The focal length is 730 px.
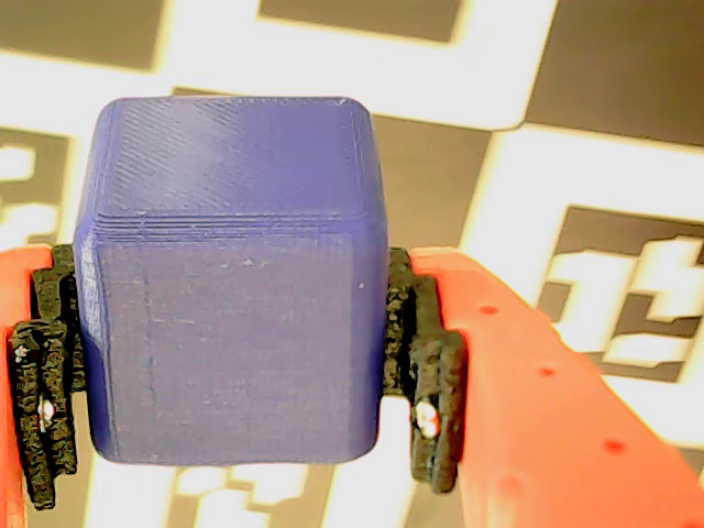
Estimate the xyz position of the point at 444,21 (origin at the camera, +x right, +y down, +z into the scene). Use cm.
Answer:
(1.1, -4.0, 11.8)

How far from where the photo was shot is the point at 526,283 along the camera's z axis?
0.461 feet

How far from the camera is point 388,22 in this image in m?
0.118

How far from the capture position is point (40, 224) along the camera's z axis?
13.1 cm

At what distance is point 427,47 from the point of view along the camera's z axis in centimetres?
12.0

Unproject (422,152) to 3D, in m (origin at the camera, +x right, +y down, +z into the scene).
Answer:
(0.008, -0.019, 0.128)

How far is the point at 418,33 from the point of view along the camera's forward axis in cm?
11.9

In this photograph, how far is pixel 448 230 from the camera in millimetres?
135

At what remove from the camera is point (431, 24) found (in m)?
0.118

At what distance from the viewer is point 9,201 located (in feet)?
0.421

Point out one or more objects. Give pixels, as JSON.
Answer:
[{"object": "blue cube", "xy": [232, 298]}]
